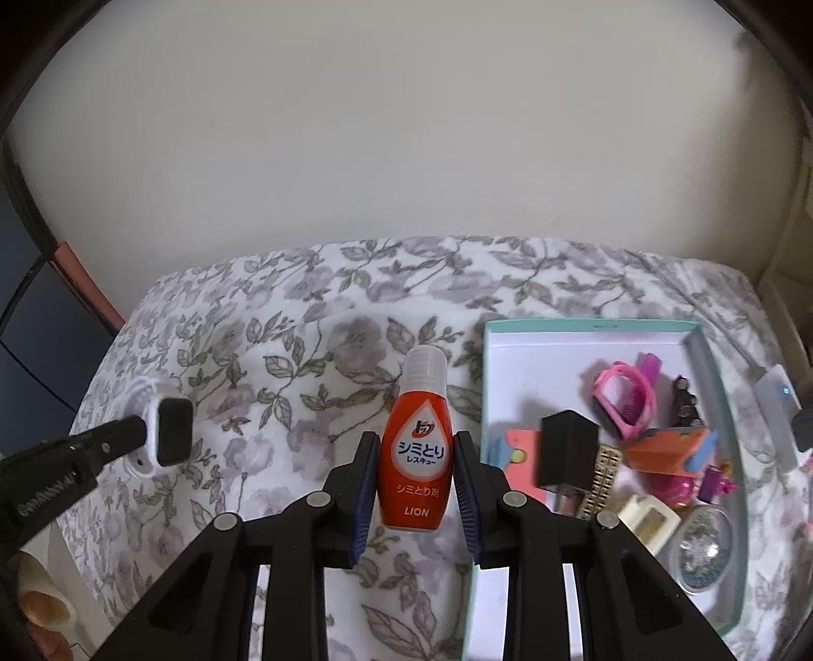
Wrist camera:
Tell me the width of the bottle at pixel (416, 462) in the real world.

2.5 cm

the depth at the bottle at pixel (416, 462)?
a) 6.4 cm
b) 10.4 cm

b

